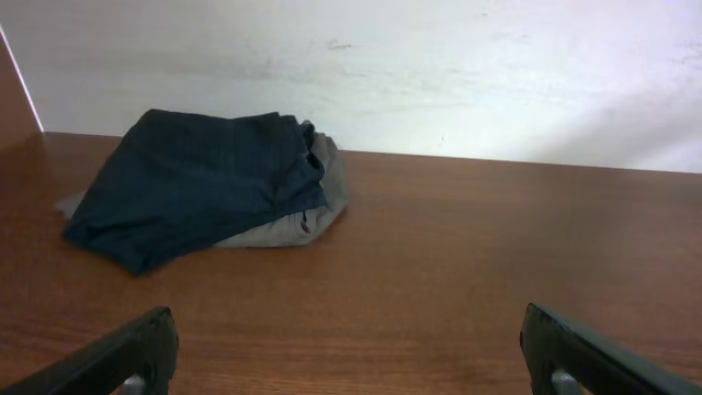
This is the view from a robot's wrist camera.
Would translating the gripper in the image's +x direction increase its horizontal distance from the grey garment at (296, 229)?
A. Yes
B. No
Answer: A
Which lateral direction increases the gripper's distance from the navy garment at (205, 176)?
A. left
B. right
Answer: B
